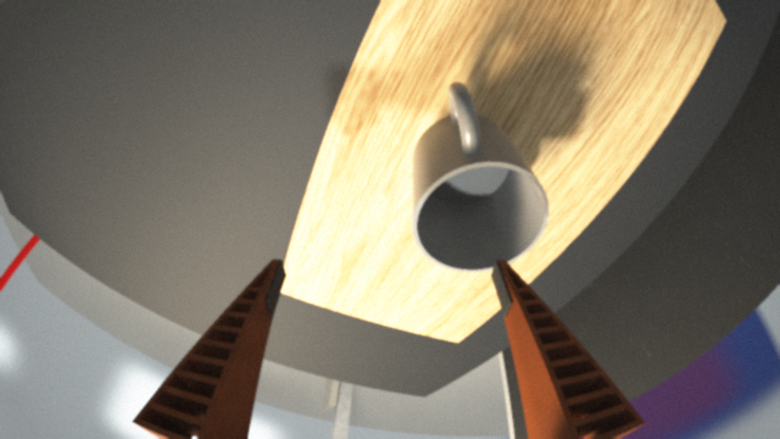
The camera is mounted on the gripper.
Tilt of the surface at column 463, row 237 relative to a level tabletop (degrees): 90
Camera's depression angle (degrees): 51
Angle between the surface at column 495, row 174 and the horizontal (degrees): 0
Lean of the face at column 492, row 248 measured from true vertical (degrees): 0
